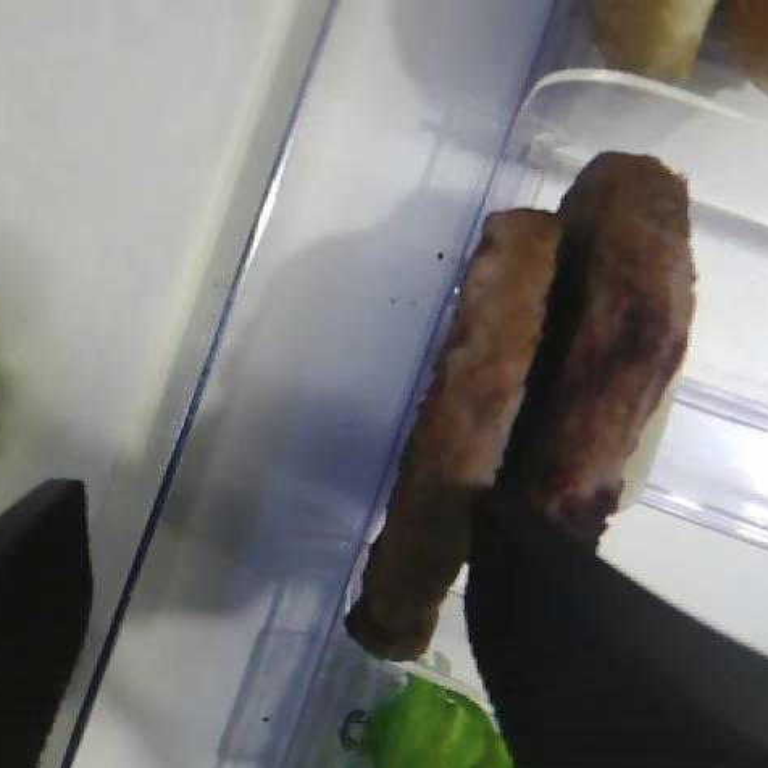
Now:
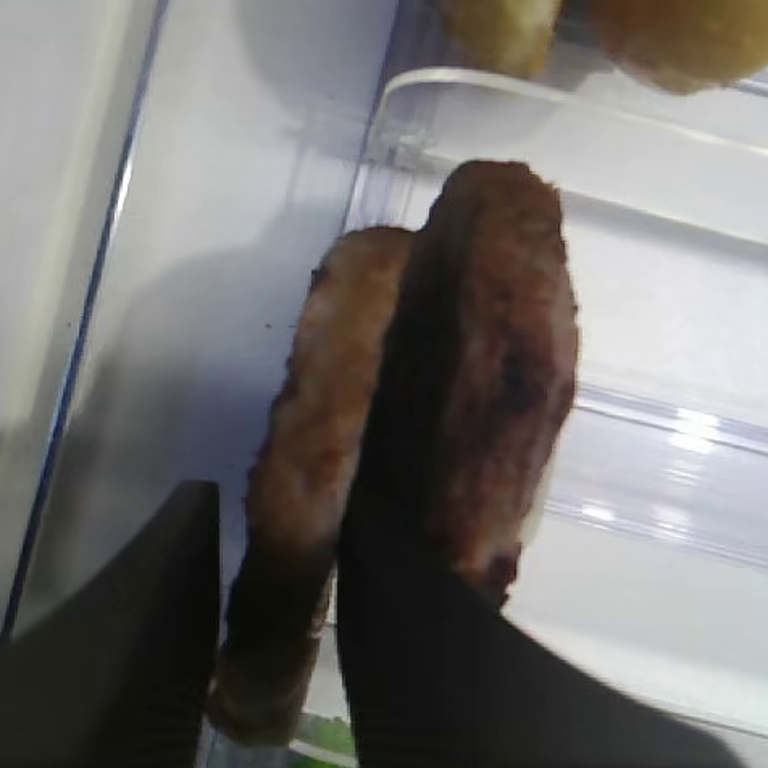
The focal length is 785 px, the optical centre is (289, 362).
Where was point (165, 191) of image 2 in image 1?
[312, 169]
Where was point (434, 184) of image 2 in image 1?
[563, 180]
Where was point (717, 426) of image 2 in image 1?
out of view
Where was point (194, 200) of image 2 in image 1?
[337, 180]
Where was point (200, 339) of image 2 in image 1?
[330, 305]
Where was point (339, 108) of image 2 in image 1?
[479, 106]
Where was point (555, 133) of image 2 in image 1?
[683, 143]
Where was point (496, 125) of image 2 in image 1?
[626, 131]
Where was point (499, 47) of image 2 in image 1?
[649, 53]
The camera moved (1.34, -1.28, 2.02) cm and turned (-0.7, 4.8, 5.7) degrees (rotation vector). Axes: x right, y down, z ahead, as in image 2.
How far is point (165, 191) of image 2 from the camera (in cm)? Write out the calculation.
Same point in image 1: (312, 169)
Lens distortion: small
With the camera's turn undone = (312, 169) rotated by (0.7, -4.8, -5.7) degrees = (226, 160)
Shift in x = 226 − 165 = 61 px
Pixels from centre = 226 − 289 = -63 px
Depth = (focal length × move right − pixels from centre × move ahead) ÷ shift = (785 × 1.34 − (-63) × 2.02) ÷ 61 = (1051.9 − (-127.26)) ÷ 61 = 1179.16 ÷ 61 = 19.3 cm
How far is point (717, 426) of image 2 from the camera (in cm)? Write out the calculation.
Same point in image 1: out of view, so can't triangulate
Depth ≈ 19.6 cm
